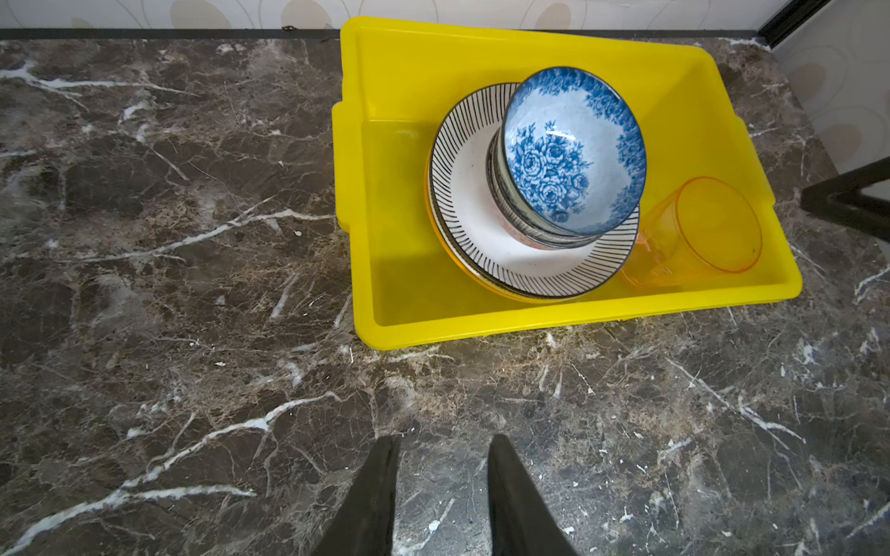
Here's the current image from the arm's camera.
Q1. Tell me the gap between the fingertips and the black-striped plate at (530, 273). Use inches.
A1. 8.5 in.

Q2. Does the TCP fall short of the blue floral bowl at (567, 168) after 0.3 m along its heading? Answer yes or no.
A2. No.

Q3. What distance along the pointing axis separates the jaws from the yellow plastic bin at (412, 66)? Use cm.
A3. 27.1 cm.

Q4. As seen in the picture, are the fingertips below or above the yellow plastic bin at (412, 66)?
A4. Below.

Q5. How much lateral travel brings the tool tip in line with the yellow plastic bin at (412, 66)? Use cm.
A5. Left by 2.3 cm.

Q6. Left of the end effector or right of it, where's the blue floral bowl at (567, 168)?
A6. Right.

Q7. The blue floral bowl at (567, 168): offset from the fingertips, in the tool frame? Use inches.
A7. Right by 4.4 in; up by 1.7 in; forward by 8.7 in.

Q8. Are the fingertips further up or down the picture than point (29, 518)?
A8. Up.

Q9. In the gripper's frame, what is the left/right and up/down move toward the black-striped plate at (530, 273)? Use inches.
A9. Right by 3.3 in; down by 1.5 in.

